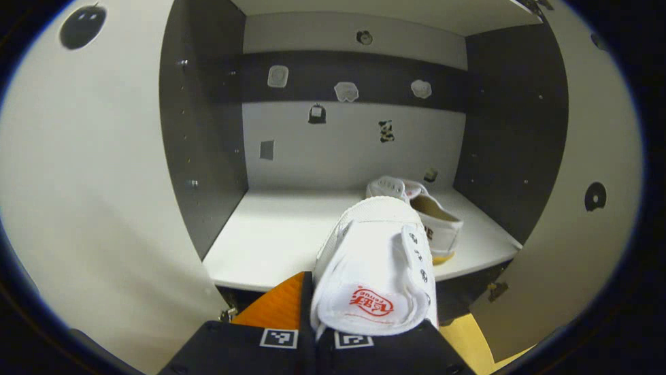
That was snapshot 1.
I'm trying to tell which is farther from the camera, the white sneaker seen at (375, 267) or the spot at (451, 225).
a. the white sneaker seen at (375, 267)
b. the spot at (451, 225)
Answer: b
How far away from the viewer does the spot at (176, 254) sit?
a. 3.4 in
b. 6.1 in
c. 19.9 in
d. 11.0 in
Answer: b
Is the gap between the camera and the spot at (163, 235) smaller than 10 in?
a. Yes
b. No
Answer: a
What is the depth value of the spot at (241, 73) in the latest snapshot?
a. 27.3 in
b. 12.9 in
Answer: b
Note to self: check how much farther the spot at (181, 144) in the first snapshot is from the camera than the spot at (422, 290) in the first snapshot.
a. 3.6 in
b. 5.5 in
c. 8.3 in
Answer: a
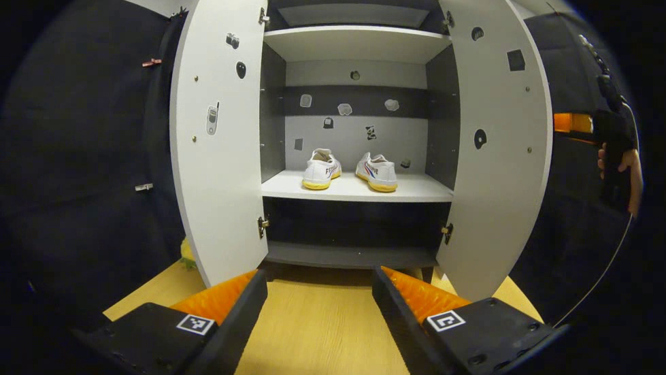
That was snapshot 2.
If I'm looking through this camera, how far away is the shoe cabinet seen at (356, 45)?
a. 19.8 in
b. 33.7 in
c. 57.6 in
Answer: a
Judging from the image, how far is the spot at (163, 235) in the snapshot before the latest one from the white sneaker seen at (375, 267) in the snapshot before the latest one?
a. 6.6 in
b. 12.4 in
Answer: a
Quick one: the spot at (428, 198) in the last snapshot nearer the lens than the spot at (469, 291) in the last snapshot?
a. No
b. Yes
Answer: a
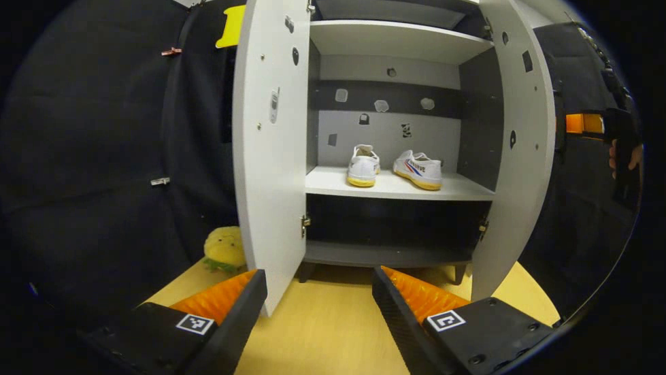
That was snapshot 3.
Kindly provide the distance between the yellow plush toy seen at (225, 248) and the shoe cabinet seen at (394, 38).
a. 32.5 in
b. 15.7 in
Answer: a
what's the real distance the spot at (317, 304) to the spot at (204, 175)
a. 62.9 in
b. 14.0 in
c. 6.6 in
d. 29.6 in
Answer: d
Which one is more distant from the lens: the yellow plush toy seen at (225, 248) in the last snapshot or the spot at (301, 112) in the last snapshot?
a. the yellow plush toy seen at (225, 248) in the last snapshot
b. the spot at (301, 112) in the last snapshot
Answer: a
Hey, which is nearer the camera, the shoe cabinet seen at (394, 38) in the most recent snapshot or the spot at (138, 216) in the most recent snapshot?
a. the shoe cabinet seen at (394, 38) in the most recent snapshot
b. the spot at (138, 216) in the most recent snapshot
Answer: a
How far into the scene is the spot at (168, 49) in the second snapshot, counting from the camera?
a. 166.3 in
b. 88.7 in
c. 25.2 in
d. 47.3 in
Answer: c
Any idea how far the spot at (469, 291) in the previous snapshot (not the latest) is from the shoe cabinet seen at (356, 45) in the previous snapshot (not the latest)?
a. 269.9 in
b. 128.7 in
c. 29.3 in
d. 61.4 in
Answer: c
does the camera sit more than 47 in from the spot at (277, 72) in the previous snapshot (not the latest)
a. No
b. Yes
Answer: a
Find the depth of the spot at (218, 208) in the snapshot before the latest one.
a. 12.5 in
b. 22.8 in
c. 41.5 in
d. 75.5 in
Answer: a
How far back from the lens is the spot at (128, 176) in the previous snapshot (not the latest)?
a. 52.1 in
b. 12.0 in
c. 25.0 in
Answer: c
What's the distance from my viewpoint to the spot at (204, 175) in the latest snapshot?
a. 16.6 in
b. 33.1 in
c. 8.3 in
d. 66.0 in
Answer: b
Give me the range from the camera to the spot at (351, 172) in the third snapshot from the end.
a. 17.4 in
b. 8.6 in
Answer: a
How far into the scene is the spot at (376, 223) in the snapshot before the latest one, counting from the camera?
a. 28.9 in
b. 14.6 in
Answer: a
